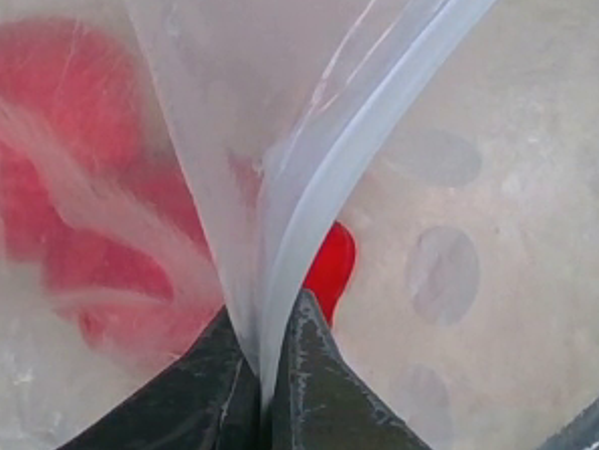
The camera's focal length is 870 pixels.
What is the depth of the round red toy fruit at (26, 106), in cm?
31.8
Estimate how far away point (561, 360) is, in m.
0.38
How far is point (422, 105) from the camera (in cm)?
35.9
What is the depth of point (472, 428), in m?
0.38
